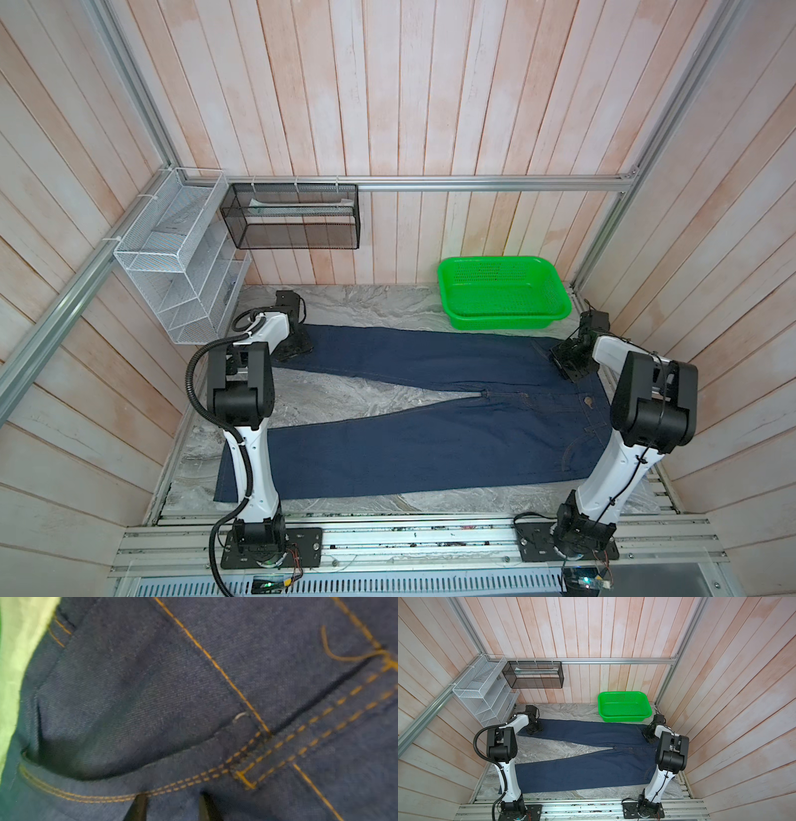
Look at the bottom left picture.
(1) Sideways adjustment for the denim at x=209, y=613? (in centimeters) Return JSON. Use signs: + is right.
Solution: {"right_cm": 1.6}
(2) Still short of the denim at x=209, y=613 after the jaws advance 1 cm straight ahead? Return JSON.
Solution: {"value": true}
